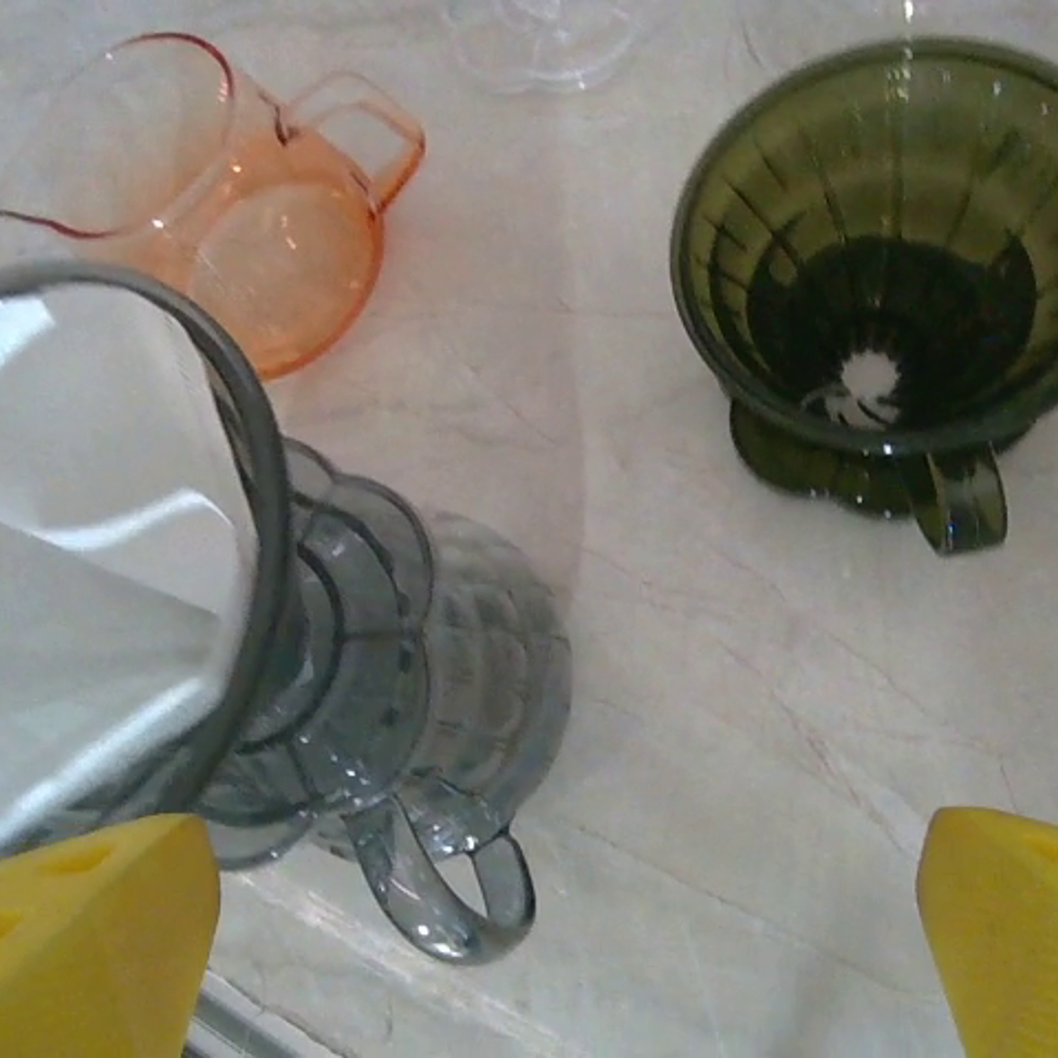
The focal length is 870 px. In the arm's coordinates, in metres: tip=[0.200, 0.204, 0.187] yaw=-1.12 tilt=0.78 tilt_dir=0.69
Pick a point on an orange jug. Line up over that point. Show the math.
Orange jug: pixel (274, 221)
Where the gripper would land: (698, 816)
Offset right in the picture ≈ -0.157 m
Offset up in the picture ≈ 0.231 m
Picture right, in the arm's axes = (cos(yaw), sin(yaw)) = (cos(-1.12), sin(-1.12)) = (0.436, -0.900)
Picture up, in the arm's axes = (-sin(yaw), cos(yaw)) = (0.900, 0.436)
Move = offset right × picture right + offset up × picture up = -0.157 × (0.436, -0.900) + 0.231 × (0.900, 0.436) = (0.139, 0.242) m
New position = tip + move = (0.200, 0.204) + (0.139, 0.242) = (0.339, 0.446) m
Length of the move = √(0.139² + 0.242²) = 0.279 m
Lined up before moving (within 0.02 m)? 0.279 ≥ 0.02, so no
